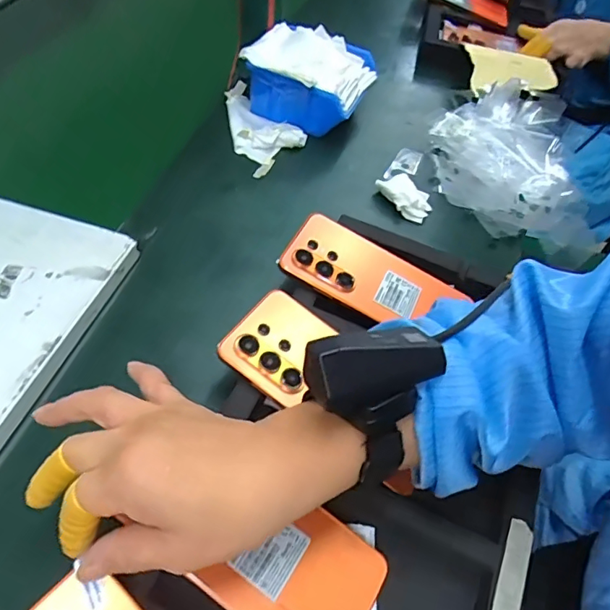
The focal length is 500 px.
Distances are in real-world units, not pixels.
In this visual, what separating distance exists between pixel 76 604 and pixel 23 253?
287 mm

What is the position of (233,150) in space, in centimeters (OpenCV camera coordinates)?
(-8.2, -17.8, 57.4)

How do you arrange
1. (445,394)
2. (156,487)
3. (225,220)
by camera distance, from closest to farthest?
(156,487) → (445,394) → (225,220)

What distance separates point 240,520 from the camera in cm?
23.5

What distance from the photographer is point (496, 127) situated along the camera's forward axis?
22.77 inches

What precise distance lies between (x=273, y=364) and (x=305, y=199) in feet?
0.789

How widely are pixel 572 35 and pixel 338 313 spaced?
658 mm

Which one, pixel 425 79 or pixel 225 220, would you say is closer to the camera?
pixel 225 220

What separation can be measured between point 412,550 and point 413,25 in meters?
0.884

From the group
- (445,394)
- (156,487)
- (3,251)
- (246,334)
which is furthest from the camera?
(3,251)

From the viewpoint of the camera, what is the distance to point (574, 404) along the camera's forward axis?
0.274m

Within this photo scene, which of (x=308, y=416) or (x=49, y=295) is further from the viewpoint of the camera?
(x=49, y=295)

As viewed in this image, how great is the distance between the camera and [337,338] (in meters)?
0.251

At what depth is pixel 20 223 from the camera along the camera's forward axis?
44.5 cm

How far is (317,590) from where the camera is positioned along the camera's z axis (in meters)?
0.296

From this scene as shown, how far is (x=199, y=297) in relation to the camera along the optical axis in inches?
17.71

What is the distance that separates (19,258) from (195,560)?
308 millimetres

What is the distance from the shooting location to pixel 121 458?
23.4 cm

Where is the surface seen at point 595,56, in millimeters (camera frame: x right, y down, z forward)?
(452, -388, 773)

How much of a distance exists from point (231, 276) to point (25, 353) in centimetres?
17.9

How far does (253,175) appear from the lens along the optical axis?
0.552m

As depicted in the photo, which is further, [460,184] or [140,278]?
[460,184]

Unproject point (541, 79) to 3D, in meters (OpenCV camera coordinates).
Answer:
(0.326, -0.310, 0.684)
